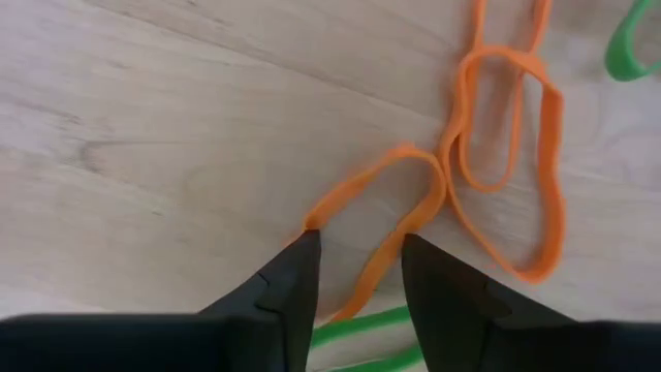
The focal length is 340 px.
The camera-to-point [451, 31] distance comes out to 89 mm.
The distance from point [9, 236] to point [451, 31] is 141 mm.
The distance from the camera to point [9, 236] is 100 mm.
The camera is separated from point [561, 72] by 92 mm.
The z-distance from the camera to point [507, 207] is 102 mm.
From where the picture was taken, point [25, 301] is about 105 mm away.
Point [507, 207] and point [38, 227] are 142 mm apart.
